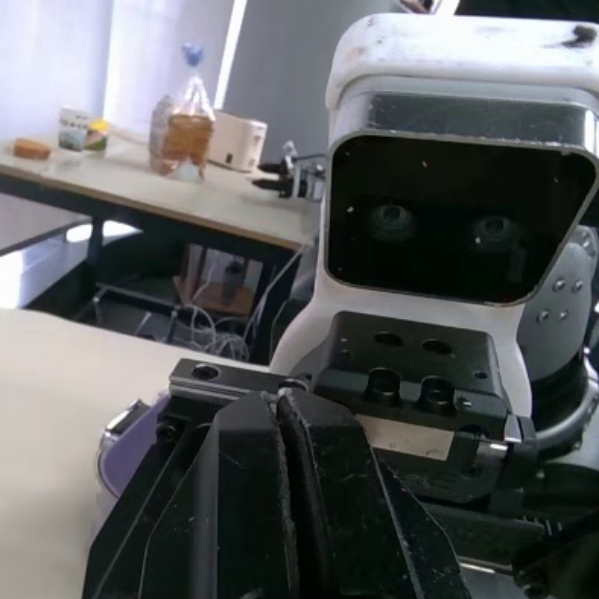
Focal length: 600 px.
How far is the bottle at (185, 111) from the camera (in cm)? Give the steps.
True span ≈ 12.1 cm
Endpoints: (156, 106), (213, 117)
Span in pixels = √((213 − 156)² + (117 − 106)²) = 58 px
Distance from the camera = focal length × true span / span in pixels = 600 × 12.1 / 58 = 125.2 cm
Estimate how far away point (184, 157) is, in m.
1.28
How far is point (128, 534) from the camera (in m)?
0.08
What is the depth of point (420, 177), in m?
0.10
